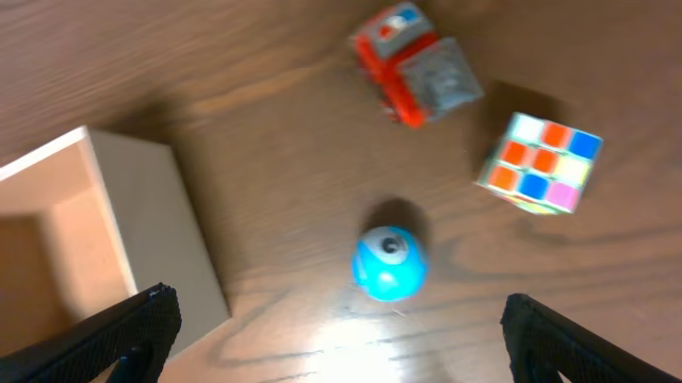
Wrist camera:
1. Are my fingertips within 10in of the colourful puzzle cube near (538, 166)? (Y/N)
Y.
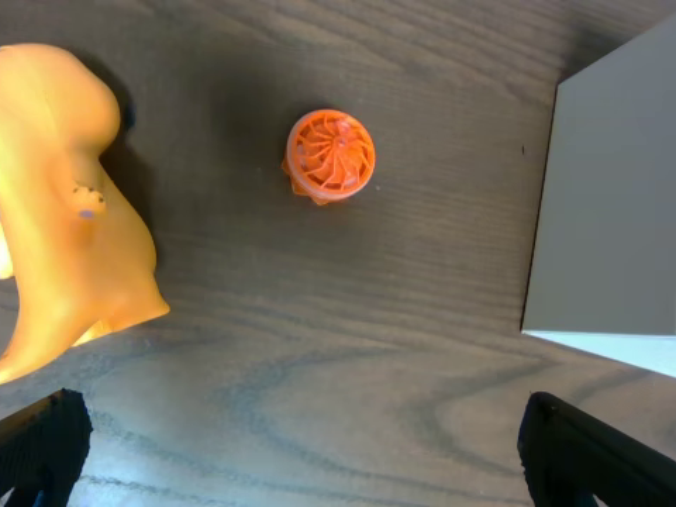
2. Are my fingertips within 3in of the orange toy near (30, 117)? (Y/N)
N.
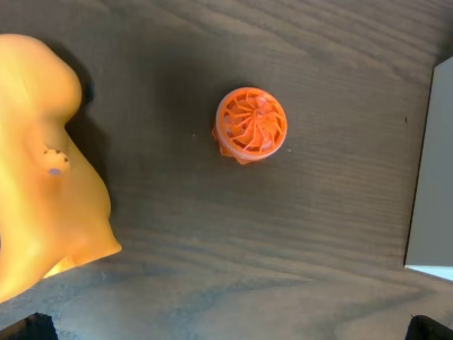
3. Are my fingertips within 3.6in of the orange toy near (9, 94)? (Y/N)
N.
